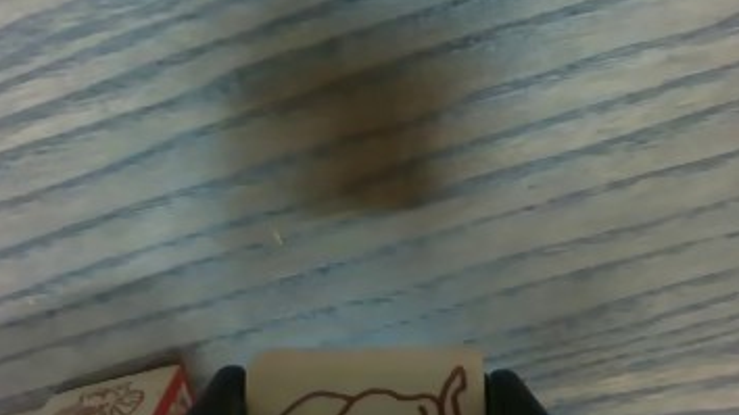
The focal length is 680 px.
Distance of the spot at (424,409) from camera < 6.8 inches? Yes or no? yes
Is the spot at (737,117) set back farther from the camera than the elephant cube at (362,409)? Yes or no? yes
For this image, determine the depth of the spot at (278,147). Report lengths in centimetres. About 14.3 centimetres.
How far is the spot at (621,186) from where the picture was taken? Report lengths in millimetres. It's about 147 millimetres away.
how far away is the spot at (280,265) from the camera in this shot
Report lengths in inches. 5.9 inches, roughly.
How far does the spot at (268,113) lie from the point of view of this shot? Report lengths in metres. It's about 0.141 metres away.
